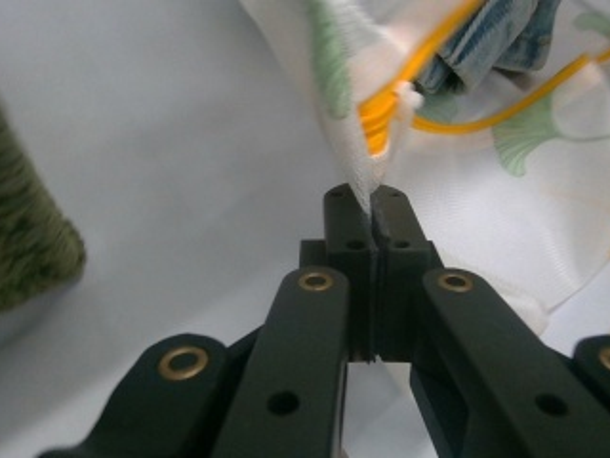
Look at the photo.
How far away from the viewer does the point at (x=103, y=243) sit, in cm? A rough figure will do. About 14 centimetres.
How far away from the viewer does the blue-grey garment at (x=490, y=37) sit, in cm? A rough figure will do. About 18 centimetres.
How far away from the viewer does the point at (x=256, y=176) sit, in cm? A rough figure will do. About 16 centimetres.
How far away from the viewer does the point at (x=479, y=96) sit, in cm? A rough figure will do. About 21 centimetres.
